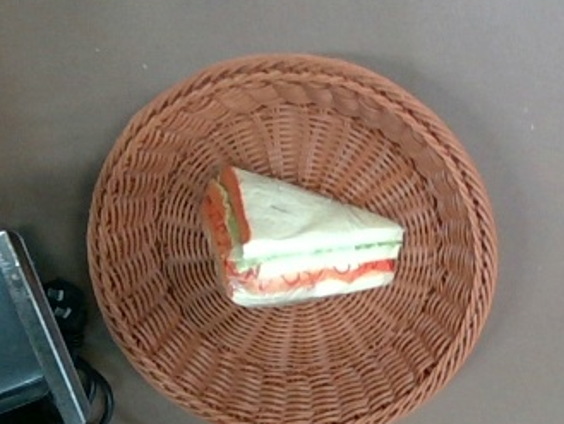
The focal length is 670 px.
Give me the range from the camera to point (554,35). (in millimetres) About 466 millimetres
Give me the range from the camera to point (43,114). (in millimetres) About 536 millimetres
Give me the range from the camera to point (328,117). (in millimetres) About 493 millimetres
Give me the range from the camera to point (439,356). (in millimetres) About 489 millimetres
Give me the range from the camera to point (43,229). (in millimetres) About 561 millimetres
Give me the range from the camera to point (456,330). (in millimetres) About 480 millimetres
